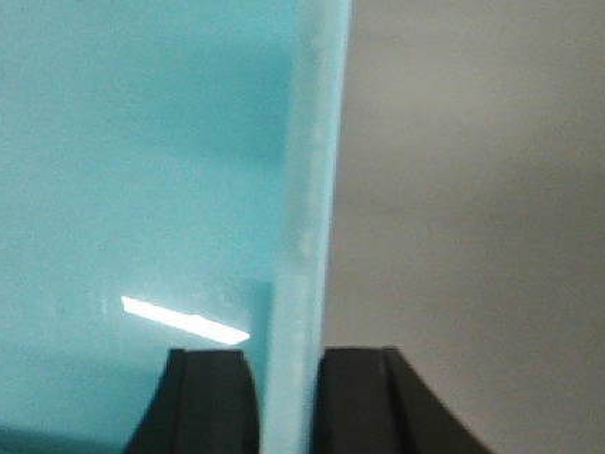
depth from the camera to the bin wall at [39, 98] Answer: The bin wall at [39, 98] sits about 0.204 metres away.
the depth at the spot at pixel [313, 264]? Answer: It's roughly 0.105 metres from the lens.
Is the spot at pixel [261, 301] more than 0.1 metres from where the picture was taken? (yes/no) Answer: yes
